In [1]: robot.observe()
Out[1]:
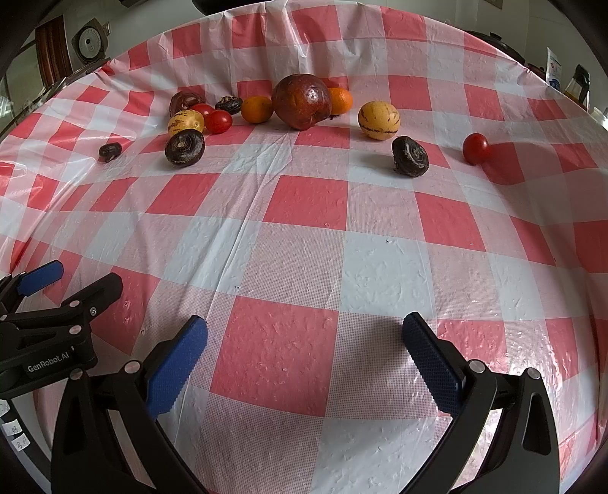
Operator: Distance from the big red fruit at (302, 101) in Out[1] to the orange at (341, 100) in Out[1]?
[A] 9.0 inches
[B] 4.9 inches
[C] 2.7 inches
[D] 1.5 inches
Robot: C
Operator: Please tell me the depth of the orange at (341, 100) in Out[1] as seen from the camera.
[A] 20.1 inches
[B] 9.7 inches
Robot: B
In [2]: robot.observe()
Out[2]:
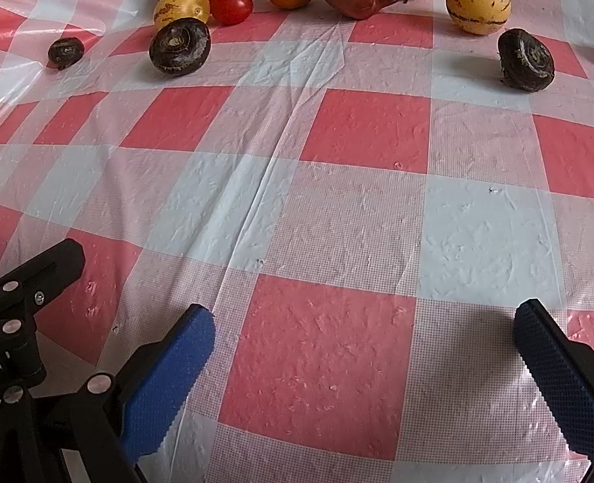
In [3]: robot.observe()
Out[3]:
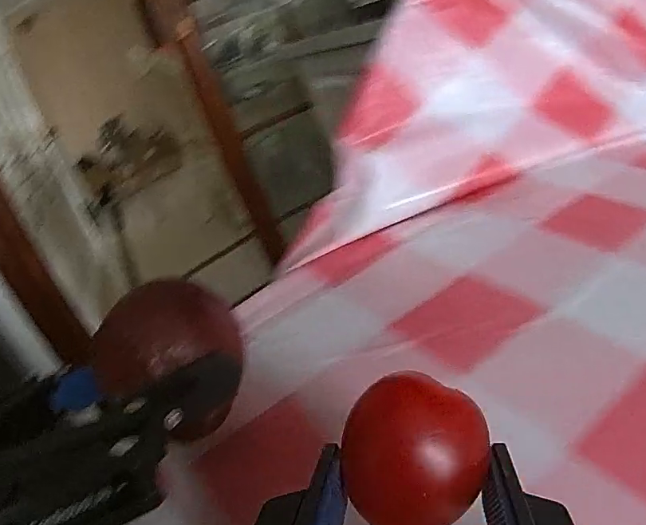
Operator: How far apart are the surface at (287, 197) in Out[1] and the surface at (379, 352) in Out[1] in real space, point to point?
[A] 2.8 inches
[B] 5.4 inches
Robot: B
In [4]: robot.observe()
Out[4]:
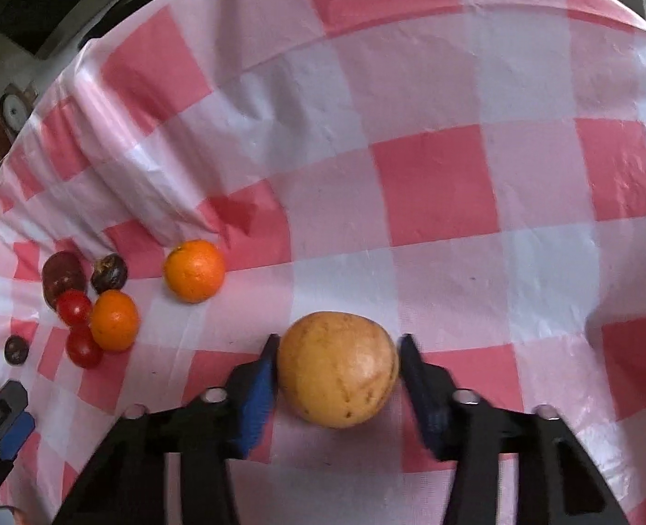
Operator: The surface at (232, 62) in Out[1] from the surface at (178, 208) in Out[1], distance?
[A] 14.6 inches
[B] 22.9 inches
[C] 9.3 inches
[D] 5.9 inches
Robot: C
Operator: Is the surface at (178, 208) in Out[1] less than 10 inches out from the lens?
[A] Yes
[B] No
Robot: A
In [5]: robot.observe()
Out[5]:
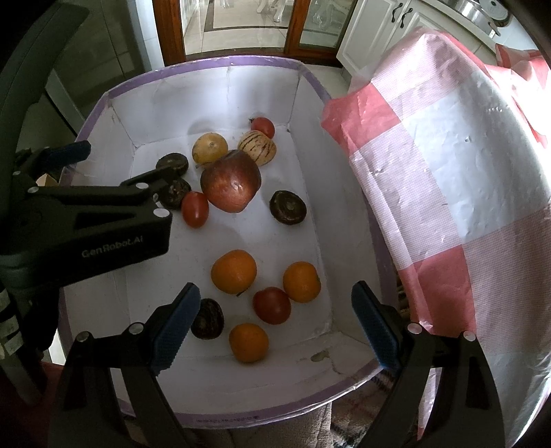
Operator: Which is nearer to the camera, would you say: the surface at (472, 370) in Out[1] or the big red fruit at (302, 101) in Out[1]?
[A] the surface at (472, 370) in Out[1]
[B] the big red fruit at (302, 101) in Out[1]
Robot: A
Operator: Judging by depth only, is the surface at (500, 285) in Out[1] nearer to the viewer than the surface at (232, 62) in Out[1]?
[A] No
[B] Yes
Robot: B
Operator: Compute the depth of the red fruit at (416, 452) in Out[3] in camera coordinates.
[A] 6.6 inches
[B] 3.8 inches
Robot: B
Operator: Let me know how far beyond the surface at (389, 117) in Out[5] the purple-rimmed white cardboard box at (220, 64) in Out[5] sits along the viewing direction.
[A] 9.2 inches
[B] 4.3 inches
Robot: B
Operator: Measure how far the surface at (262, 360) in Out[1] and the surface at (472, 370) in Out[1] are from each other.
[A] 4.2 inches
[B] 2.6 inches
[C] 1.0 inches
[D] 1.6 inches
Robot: A
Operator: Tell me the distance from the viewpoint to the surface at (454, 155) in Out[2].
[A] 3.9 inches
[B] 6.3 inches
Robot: B
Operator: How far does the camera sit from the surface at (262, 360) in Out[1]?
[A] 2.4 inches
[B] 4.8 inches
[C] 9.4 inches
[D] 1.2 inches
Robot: B
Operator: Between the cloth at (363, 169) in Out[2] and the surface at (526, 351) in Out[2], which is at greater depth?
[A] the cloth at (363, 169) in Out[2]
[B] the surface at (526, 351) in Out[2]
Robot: A
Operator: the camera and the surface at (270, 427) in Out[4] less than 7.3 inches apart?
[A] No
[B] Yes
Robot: B
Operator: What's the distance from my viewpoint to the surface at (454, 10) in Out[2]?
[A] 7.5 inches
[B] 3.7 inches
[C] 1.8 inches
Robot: A
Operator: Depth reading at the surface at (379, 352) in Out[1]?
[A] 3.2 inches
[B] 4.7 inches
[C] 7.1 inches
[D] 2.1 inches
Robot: B
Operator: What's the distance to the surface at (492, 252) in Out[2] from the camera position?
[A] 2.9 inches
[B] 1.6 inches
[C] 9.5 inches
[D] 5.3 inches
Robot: D
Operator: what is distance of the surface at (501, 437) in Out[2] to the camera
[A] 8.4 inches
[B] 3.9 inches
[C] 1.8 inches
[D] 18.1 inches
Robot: B
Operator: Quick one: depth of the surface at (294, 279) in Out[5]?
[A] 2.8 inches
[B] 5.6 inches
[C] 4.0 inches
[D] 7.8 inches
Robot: D
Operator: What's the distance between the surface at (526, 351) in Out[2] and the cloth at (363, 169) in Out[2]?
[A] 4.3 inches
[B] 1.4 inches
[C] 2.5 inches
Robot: A
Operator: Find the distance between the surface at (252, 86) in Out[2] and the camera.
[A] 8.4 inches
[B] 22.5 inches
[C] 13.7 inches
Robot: A
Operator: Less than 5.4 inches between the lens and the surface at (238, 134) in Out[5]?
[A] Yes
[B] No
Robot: B
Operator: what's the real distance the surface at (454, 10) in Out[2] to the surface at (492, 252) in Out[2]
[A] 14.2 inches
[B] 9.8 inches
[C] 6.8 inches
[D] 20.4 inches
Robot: C
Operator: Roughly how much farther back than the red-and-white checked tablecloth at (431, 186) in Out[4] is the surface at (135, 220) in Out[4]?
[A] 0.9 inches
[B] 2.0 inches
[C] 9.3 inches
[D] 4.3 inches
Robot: B
